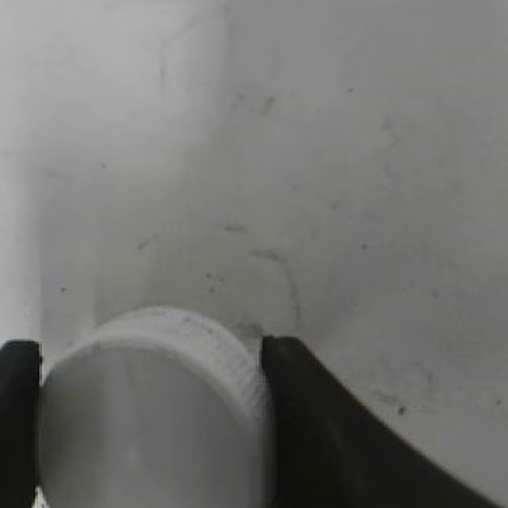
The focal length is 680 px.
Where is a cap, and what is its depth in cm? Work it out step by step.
Location: (154, 459)
Endpoints: (38, 447), (270, 447)
Size in pixels = 270 - 38 = 232 px
Physical size ≈ 3.6 cm
Depth = focal length * physical size / size in pixels = 680 * 3.6 / 232 = 10.6 cm
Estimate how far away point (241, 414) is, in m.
0.099
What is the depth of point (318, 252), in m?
0.124
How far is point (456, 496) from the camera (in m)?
0.074
